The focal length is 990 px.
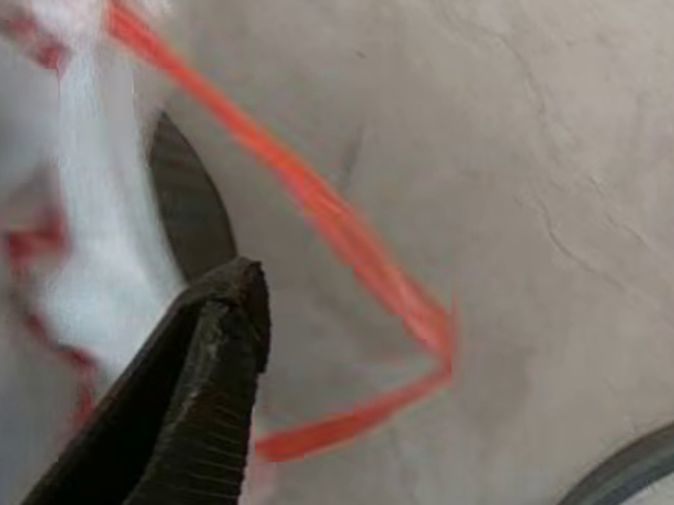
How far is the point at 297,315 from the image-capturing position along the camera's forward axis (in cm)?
38.6

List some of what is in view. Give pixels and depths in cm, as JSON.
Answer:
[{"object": "orange-red loop handle", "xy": [321, 264], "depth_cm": 38.3}]

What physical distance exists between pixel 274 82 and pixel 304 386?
0.375 ft

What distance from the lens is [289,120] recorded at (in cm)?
38.5

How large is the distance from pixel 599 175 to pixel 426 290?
0.255 feet

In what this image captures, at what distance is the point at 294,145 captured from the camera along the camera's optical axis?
1.265 feet

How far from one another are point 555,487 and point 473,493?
0.031 metres

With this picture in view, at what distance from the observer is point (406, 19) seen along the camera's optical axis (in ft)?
1.228

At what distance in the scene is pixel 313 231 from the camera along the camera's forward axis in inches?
15.10

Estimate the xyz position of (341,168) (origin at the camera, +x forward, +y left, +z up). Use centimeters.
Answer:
(38.1, -0.3, 3.1)

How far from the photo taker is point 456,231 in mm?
371

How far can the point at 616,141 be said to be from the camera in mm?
356

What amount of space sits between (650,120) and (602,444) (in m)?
0.122

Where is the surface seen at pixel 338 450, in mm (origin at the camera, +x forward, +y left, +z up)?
(383, -1, -76)

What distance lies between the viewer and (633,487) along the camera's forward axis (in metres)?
0.354
